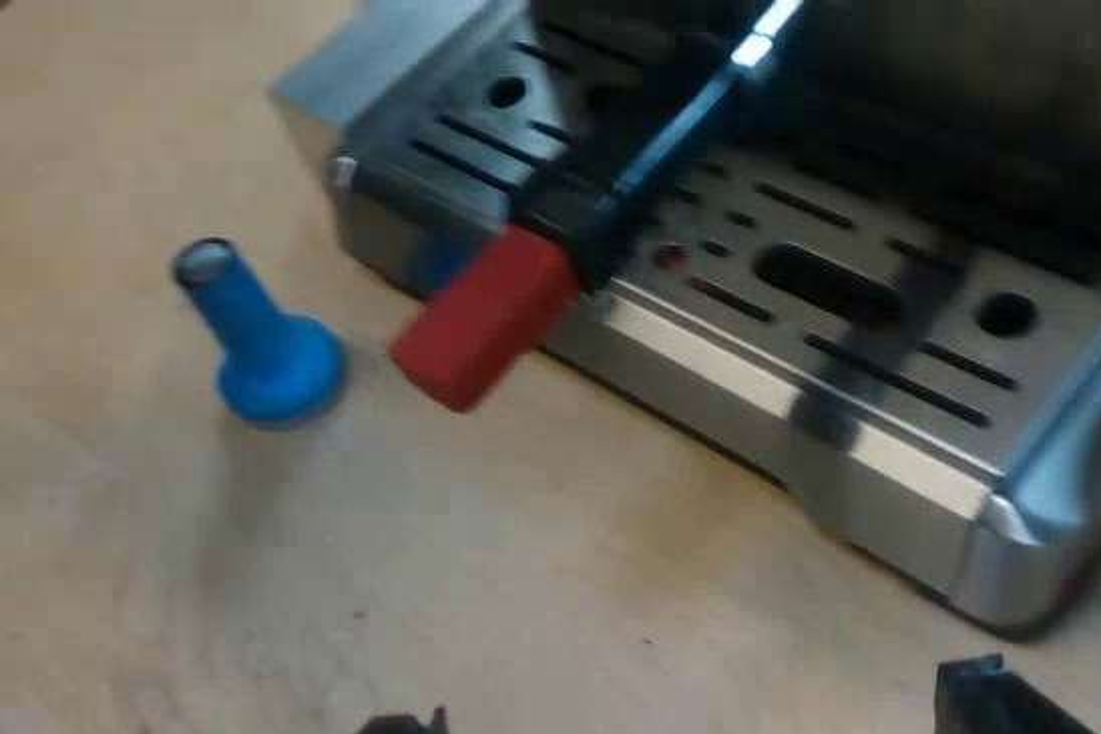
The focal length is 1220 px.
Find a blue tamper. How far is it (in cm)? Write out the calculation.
Pixel: (262, 346)
Edges: (173, 277), (325, 409)
Apparent size = sqrt((325 - 173)**2 + (409 - 277)**2) = 201 px
Real size ~ 7.4 cm
Depth = focal length * real size / apparent size = 1220 * 7.4 / 201 = 44.9 cm
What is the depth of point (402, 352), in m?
0.290
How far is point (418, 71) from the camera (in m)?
0.500
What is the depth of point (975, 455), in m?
0.358
